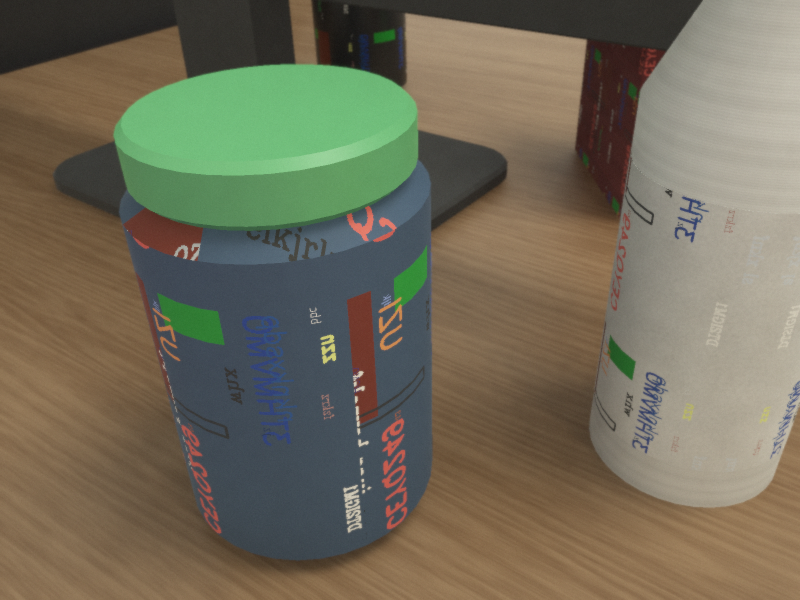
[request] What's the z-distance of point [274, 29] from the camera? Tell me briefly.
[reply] Roughly 348 mm from the viewpoint.
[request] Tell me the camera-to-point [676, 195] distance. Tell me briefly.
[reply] Roughly 175 mm.
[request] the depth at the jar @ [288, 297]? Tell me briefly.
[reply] About 153 mm.
